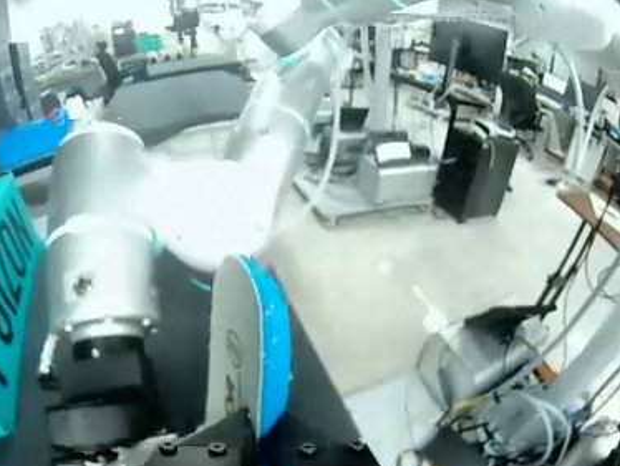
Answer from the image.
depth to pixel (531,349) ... 91.7 centimetres
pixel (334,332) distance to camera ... 131.3 centimetres
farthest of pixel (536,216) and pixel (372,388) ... pixel (536,216)
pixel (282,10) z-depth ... 47.1 centimetres
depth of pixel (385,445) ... 88.4 centimetres
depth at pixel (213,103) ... 129.1 centimetres
